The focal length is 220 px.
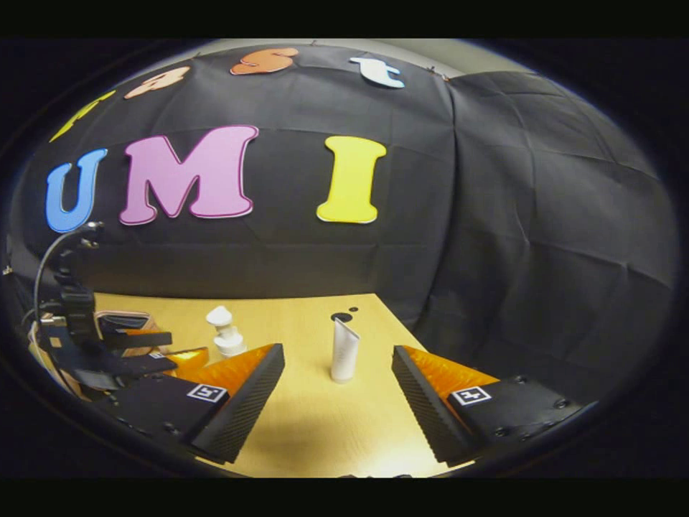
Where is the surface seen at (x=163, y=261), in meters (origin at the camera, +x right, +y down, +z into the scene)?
(-0.486, -0.007, 0.426)

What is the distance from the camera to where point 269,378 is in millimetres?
100

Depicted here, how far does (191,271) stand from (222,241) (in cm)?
14.2

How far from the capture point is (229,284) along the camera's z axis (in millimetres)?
525

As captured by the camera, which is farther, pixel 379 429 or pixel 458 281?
pixel 458 281

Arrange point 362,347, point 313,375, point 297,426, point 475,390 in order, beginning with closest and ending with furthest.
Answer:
1. point 475,390
2. point 297,426
3. point 313,375
4. point 362,347

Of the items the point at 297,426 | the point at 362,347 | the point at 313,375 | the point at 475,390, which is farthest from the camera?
the point at 362,347

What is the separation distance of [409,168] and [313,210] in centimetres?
29.7

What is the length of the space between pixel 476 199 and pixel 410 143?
289 millimetres

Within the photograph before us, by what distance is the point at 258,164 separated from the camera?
415 millimetres

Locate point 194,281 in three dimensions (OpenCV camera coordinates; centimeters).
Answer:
(-41.1, 6.1, 48.8)

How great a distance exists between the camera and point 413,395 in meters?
0.087

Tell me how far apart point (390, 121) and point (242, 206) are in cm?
45.9

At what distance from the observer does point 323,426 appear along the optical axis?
202 millimetres

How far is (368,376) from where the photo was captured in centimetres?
31.7

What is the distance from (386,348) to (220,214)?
19.54 inches

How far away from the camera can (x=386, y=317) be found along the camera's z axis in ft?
1.734

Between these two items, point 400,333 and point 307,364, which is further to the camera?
point 400,333

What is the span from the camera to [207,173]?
377 mm

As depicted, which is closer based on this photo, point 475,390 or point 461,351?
point 475,390

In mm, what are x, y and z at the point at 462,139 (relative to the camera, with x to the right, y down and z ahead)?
(408, -476, 532)

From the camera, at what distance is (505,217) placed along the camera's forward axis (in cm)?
50.5

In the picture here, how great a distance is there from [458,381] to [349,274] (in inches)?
21.33
